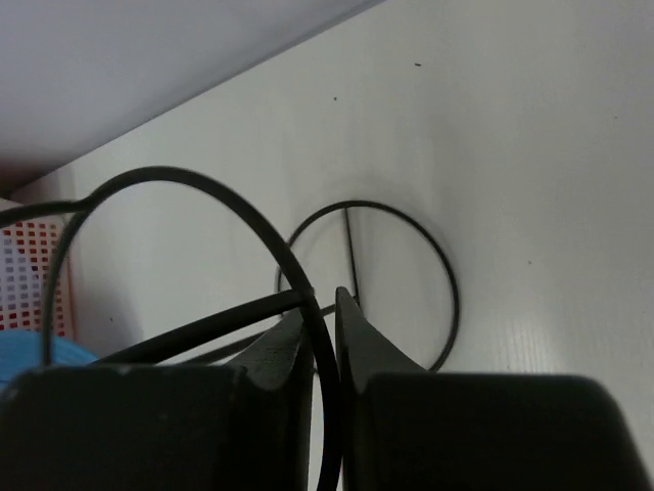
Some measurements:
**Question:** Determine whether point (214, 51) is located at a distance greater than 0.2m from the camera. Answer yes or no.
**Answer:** yes

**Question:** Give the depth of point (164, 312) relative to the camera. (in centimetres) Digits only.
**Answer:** 42.5

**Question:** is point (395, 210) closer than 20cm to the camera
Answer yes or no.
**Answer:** no

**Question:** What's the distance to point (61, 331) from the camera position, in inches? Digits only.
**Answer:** 19.6

